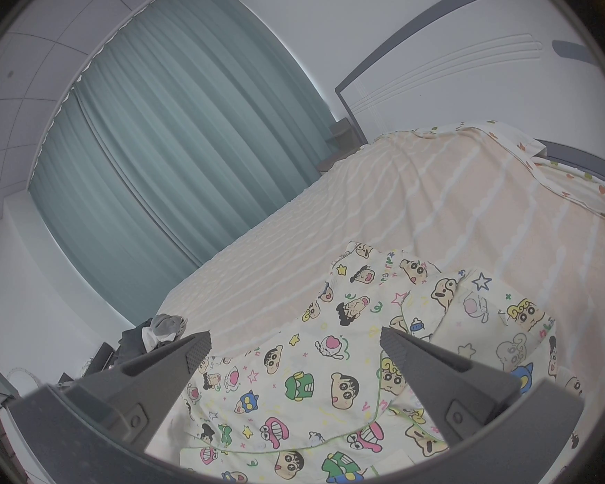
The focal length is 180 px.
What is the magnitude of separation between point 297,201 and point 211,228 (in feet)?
2.864

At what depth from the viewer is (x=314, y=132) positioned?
1.384m

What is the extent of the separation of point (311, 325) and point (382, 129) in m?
1.063

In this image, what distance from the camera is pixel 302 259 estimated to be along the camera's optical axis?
53.2cm

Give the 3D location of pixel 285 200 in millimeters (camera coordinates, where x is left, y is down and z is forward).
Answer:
(142, -349, 1496)

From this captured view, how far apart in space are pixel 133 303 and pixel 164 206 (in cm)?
140.5

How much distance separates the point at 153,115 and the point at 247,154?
2.979 ft

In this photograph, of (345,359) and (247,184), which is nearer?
(345,359)

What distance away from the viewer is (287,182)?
4.755 ft

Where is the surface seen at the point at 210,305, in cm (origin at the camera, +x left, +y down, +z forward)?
(37.3, 25.8, 65.0)

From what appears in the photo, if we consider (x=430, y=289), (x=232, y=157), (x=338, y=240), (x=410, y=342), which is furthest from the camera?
(x=232, y=157)

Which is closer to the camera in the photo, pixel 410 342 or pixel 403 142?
pixel 410 342

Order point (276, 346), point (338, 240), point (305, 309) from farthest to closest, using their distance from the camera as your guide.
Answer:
1. point (338, 240)
2. point (305, 309)
3. point (276, 346)

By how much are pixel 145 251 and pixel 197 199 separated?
0.815 metres

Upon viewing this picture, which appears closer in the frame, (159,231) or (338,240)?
(338,240)

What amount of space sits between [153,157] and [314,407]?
5.983 feet

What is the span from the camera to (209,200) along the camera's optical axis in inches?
53.69

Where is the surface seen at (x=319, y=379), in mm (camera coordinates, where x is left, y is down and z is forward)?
(-27, 197, 220)

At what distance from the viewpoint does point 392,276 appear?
284 millimetres

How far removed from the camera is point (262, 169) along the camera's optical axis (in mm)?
1359

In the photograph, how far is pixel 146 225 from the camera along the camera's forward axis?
1309 mm

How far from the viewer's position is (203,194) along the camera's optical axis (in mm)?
1337

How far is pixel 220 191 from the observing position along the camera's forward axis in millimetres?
1359
